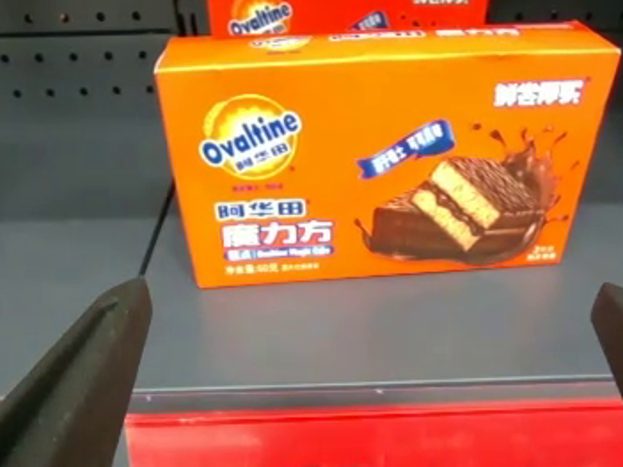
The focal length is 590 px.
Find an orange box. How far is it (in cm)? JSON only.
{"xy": [373, 150], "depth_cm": 23.8}
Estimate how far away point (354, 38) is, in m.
0.236
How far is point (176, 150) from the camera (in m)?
0.232
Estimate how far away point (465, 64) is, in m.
0.219
